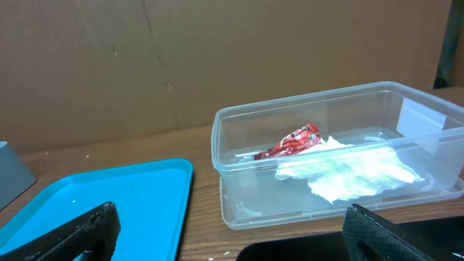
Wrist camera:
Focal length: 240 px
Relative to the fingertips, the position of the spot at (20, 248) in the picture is lower.
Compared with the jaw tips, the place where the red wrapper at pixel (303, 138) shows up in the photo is higher.
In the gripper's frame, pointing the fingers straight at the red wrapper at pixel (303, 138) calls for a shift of 13 centimeters right and 12 centimeters down.
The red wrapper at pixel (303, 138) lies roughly 34 centimeters from the fingertips.
